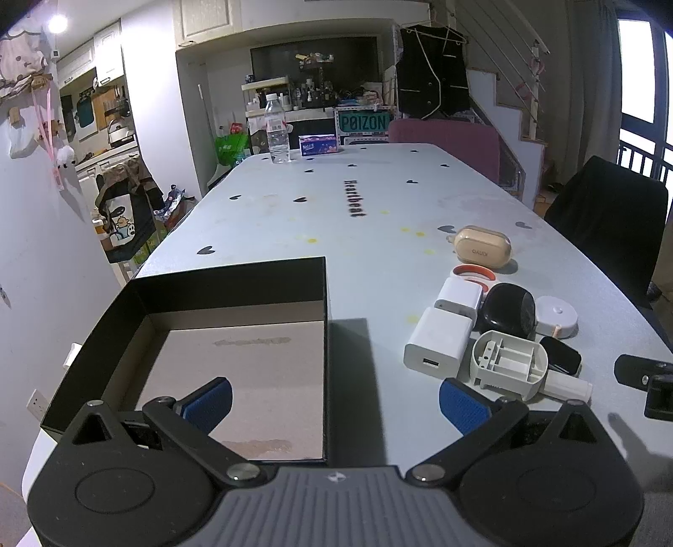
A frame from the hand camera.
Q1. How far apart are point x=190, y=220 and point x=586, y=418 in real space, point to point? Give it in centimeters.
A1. 64.4 centimeters

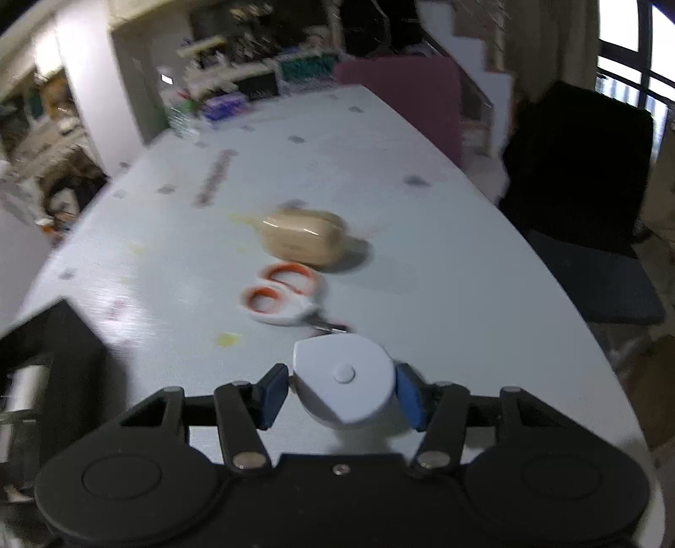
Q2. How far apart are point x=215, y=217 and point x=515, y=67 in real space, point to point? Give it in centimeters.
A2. 231.6 centimeters

